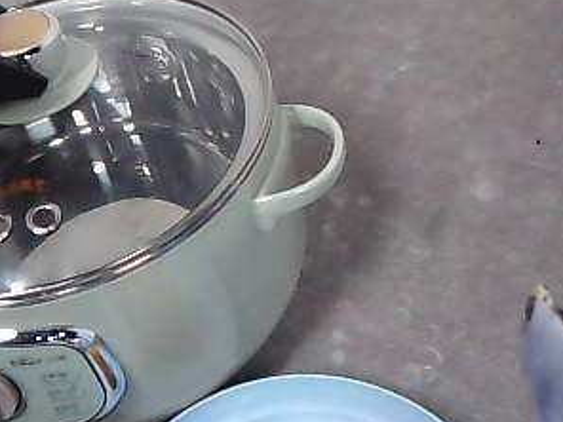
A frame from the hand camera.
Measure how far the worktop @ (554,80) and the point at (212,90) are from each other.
0.264 meters

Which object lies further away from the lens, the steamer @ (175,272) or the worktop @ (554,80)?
The worktop

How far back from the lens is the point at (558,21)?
0.656 meters

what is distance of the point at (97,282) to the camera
0.368 meters

